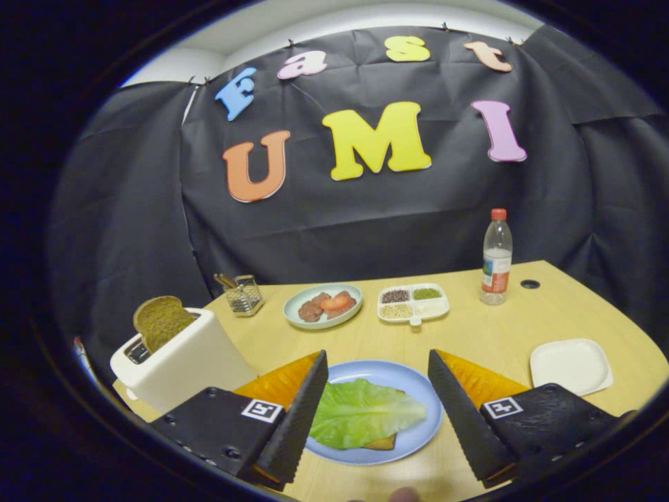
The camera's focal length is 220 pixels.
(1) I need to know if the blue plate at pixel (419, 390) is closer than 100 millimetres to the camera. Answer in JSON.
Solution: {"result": false}
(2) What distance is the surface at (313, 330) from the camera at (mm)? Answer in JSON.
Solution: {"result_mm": 463}
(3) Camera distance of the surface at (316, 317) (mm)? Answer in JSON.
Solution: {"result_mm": 494}
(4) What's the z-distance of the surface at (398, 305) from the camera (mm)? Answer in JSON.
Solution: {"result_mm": 483}
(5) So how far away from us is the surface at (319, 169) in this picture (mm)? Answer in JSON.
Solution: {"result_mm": 769}
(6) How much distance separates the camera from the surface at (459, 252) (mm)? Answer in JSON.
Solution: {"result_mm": 729}
